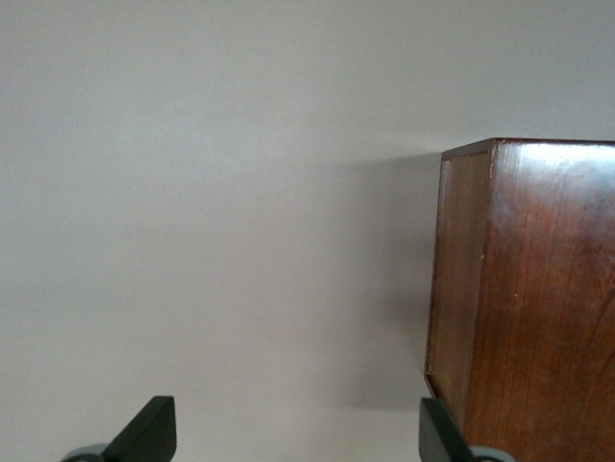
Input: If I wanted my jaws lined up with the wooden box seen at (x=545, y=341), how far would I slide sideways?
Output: 23.7 centimetres right or so.
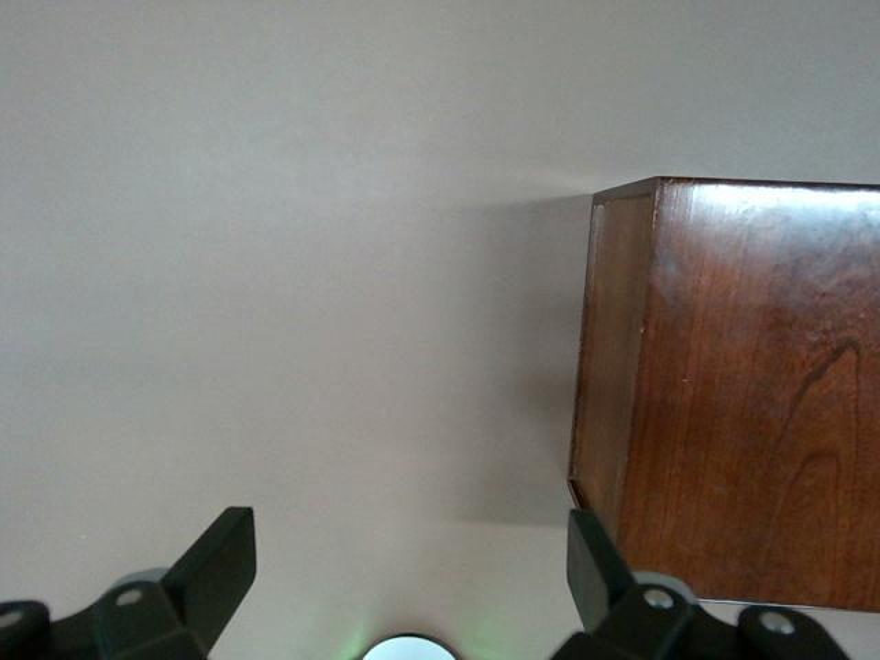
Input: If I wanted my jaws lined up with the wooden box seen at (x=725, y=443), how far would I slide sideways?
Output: 23.2 centimetres right or so.
